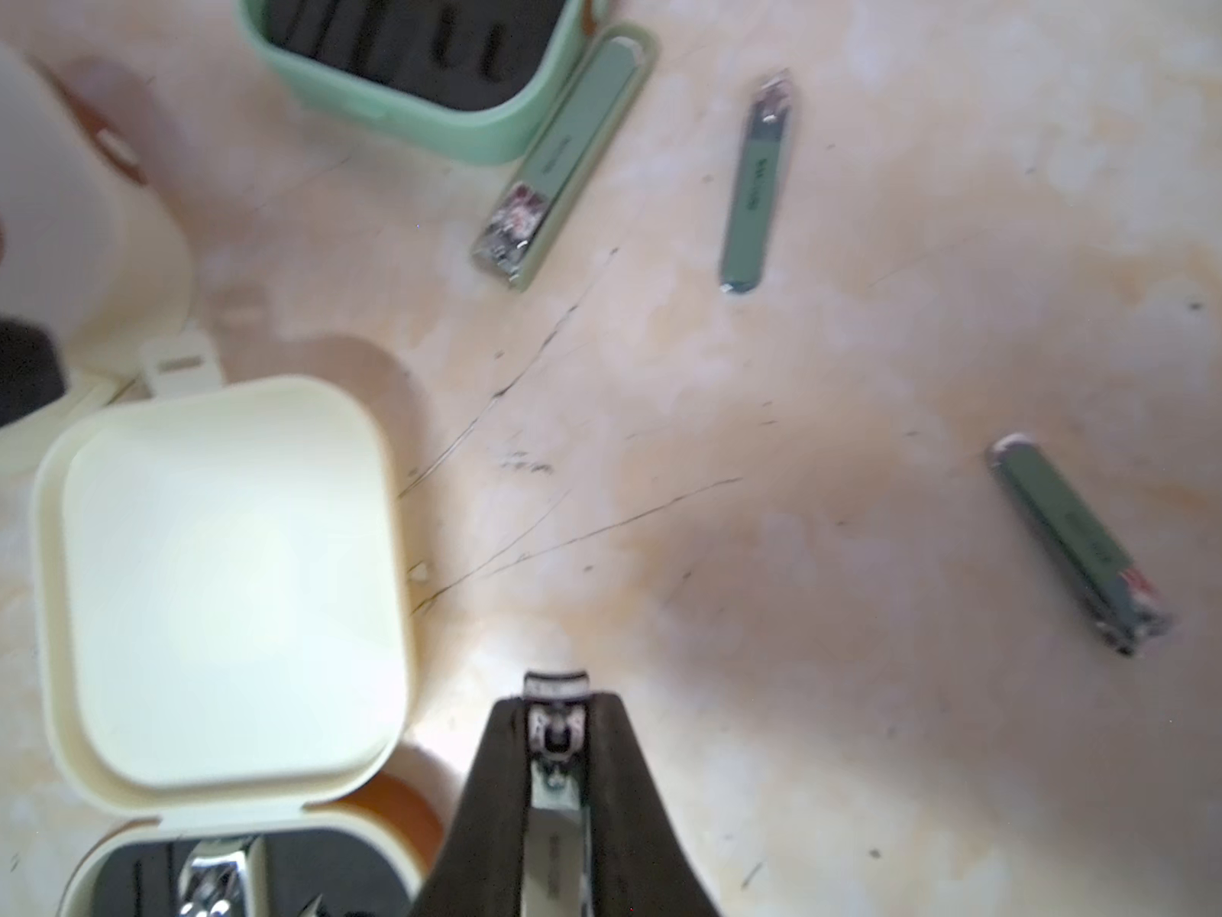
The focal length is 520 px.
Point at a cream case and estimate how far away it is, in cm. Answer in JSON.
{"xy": [227, 587], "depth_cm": 15.7}
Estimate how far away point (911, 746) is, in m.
0.141
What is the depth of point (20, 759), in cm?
16.5
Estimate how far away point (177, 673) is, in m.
0.157
